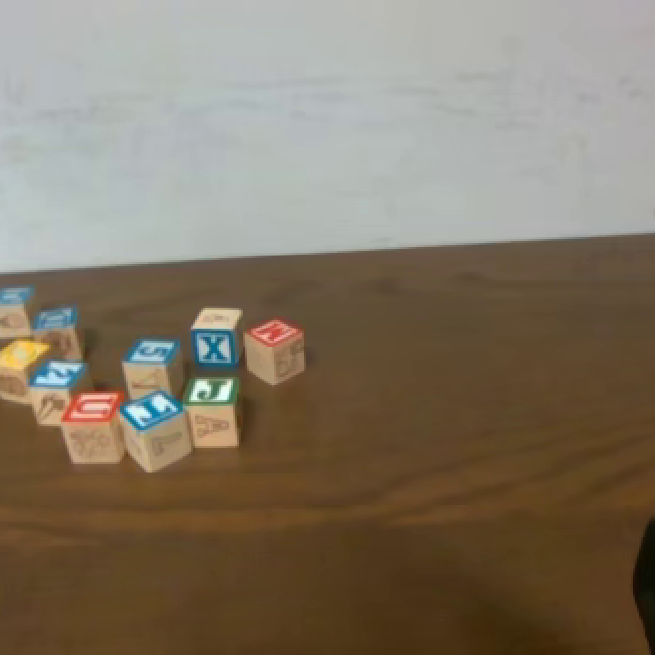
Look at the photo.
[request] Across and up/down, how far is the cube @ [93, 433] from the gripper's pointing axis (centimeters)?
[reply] left: 11.9 centimeters and down: 12.1 centimeters
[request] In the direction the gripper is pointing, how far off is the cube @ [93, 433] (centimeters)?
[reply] about 23.8 centimeters
